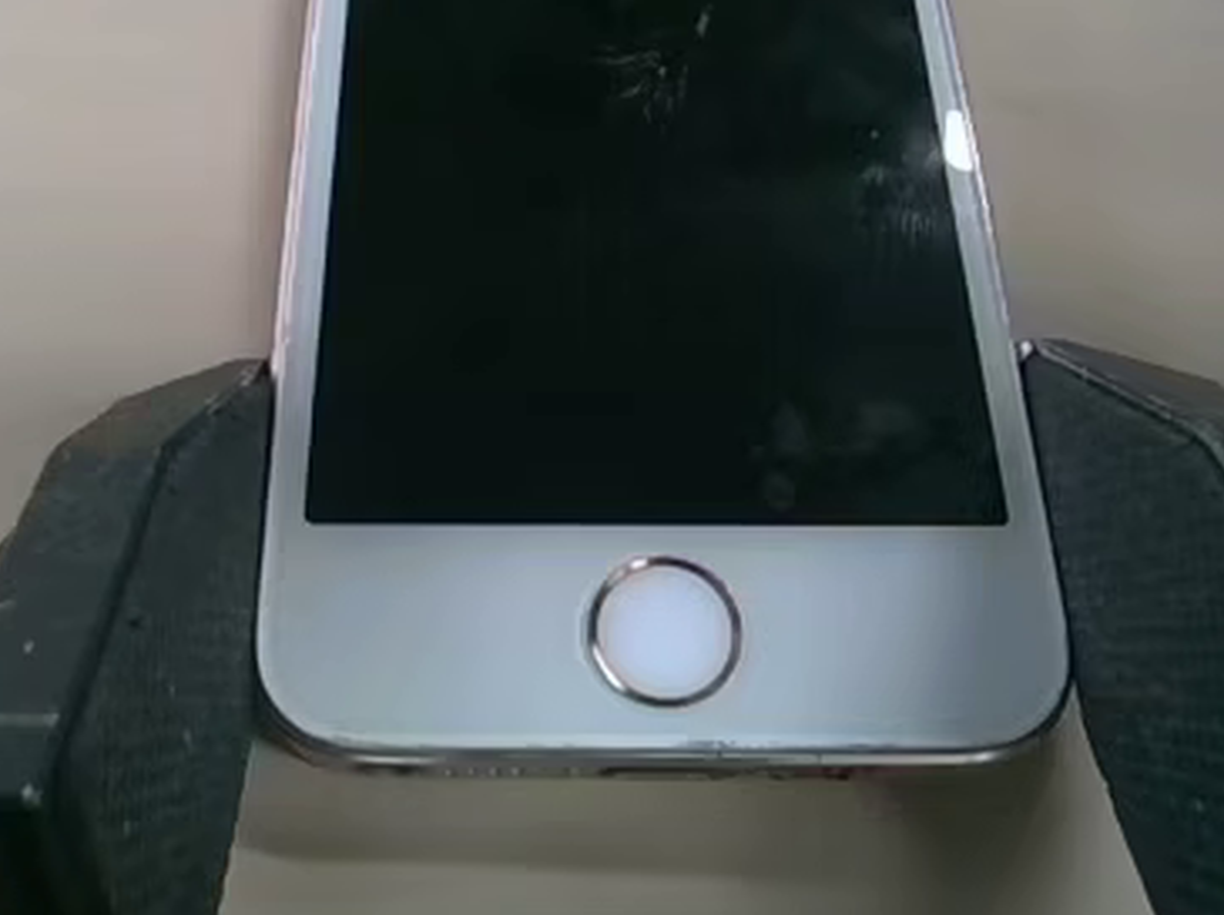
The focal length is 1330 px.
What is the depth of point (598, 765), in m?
0.09
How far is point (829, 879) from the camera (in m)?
0.09
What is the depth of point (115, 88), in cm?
12.1
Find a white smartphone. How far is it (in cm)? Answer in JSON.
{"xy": [655, 480], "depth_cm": 9.6}
